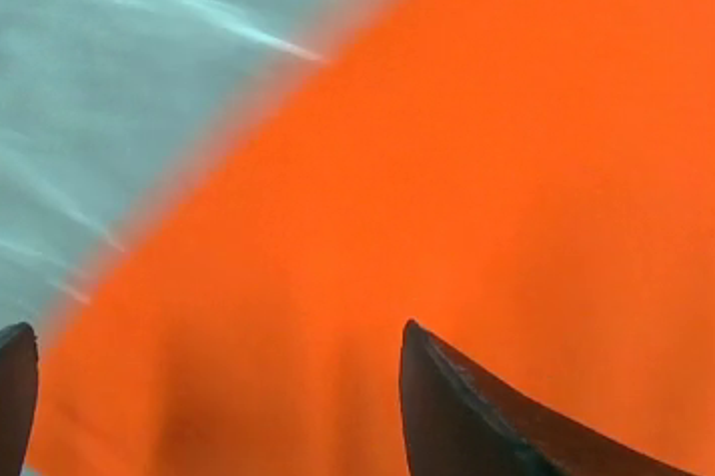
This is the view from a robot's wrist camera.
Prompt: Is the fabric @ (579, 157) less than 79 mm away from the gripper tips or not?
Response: no

